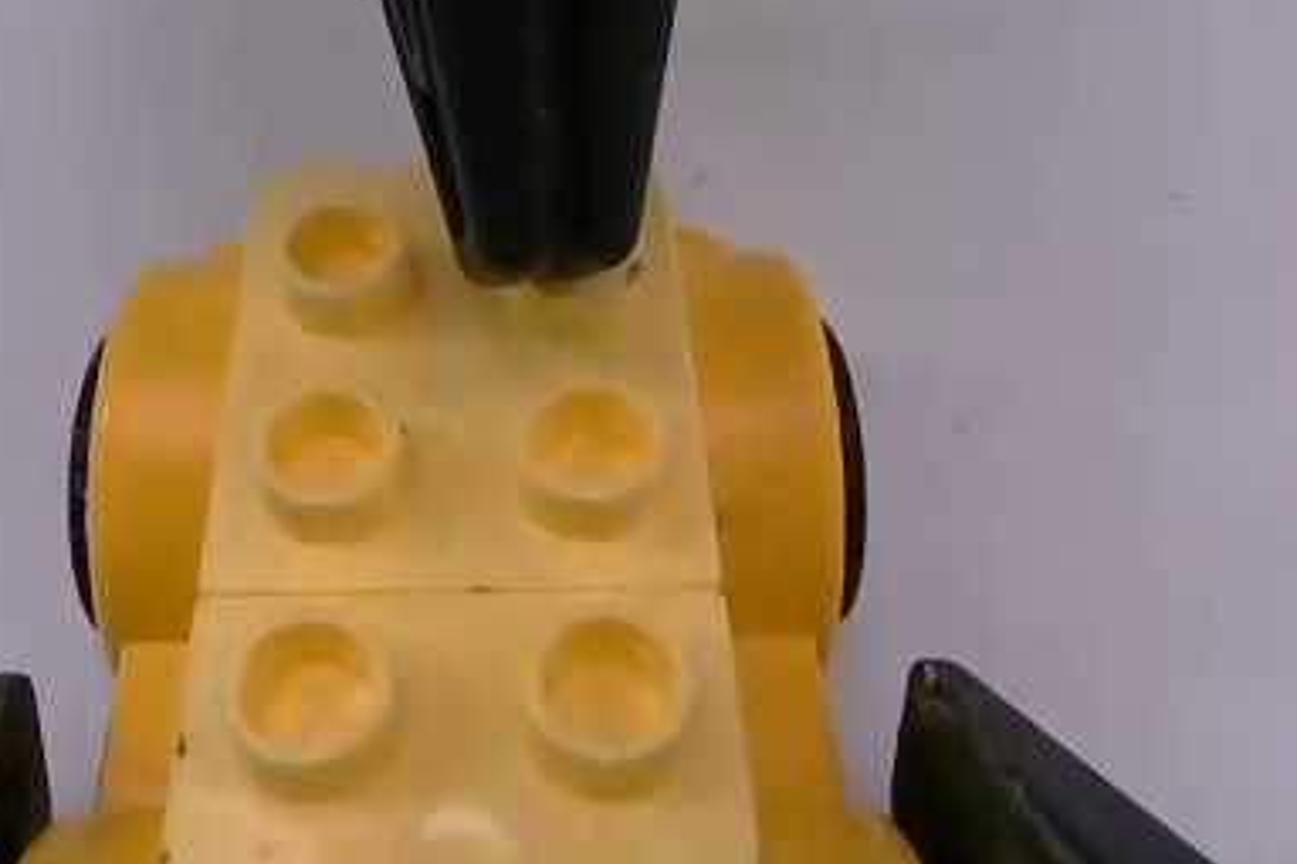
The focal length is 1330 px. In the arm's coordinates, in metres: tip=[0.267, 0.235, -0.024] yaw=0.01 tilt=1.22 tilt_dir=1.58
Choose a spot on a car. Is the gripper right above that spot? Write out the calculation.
Car: at (177, 435)
Going straight down, the gripper lands at: (477, 746)
Gap right in the image ~ -0.021 m
Gap up in the image ~ 0.017 m
Image right, in the arm's axes = (cos(yaw), sin(yaw)) = (cos(0.01), sin(0.01)) = (1.000, 0.010)
Image up, in the arm's axes = (-sin(yaw), cos(yaw)) = (-0.010, 1.000)
Move = gap right * image right + gap up * image up = -0.021 * (1.000, 0.010) + 0.017 * (-0.010, 1.000) = (-0.021, 0.017) m
Goal = tip + move = (0.267, 0.235) + (-0.021, 0.017) = (0.246, 0.252) m
Length of the move = sqrt((-0.021)**2 + 0.017**2) = 0.027 m
Lined up (within 0.02 m)? 0.027 >= 0.02, so no
